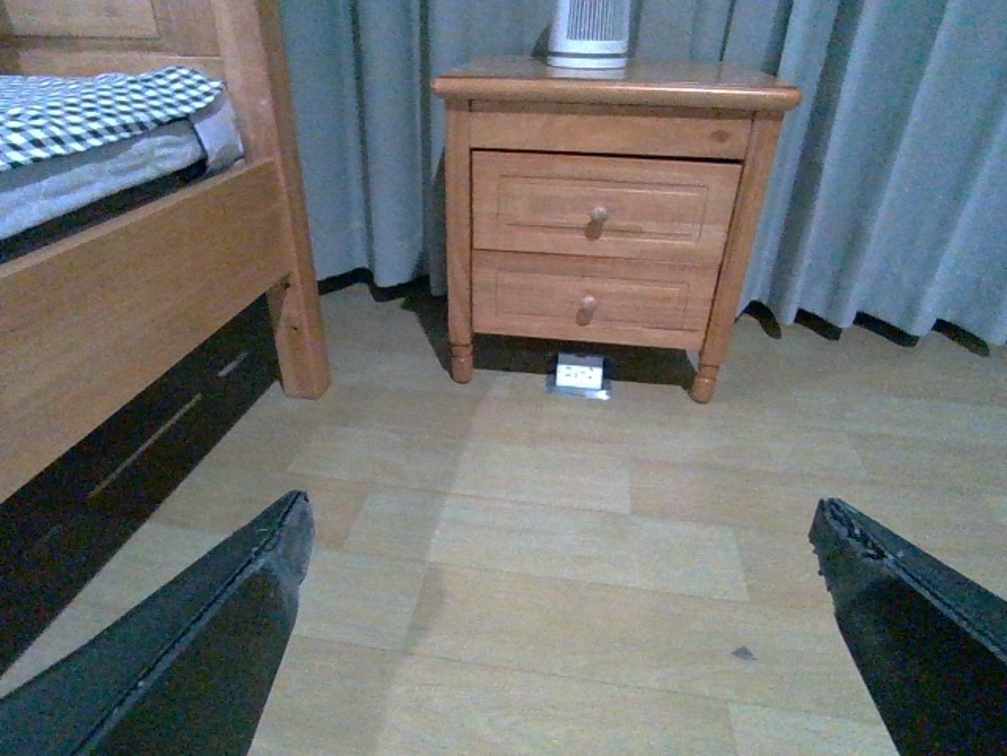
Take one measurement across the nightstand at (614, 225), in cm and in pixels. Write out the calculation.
True size ~ 43.5 cm
Edge pixels: (447, 211), (755, 237)
Size in the image = sqrt((755 - 447)**2 + (237 - 211)**2) = 309 px
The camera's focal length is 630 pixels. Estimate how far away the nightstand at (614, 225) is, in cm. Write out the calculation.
Depth = focal length * true size / size in the image = 630 * 43.5 / 309 = 88.7 cm
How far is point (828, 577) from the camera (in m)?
0.097
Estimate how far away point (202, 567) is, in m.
0.079
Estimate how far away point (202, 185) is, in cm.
68.6
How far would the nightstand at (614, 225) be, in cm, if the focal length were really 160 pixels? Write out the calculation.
Depth = focal length * true size / size in the image = 160 * 43.5 / 309 = 22.5 cm
